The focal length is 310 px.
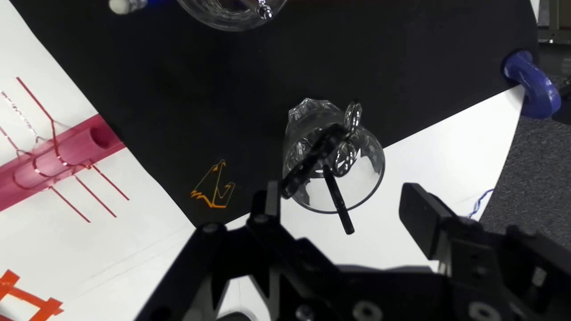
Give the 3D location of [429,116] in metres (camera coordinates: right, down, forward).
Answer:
(0.166, -0.049, 0.342)

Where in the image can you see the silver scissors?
[351,135]

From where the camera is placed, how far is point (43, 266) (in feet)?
1.330

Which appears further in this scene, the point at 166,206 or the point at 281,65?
the point at 166,206

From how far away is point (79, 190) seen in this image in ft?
1.182

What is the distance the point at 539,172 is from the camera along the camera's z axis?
1.254 meters

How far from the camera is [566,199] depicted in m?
1.316

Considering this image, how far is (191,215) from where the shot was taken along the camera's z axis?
1.252 feet

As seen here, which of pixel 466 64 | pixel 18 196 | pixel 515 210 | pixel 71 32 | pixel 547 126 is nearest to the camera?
pixel 71 32

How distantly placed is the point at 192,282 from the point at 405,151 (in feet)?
1.064

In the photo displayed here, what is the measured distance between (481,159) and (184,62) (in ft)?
1.179

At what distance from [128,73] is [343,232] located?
31.4 centimetres

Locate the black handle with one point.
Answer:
(310,162)

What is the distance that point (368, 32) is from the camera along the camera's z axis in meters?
0.303

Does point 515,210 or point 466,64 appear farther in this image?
point 515,210

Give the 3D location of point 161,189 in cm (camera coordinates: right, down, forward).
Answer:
(-14.3, 3.5, 36.5)

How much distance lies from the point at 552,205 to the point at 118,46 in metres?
1.710

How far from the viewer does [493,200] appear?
1.297 metres

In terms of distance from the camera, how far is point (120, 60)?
302 mm
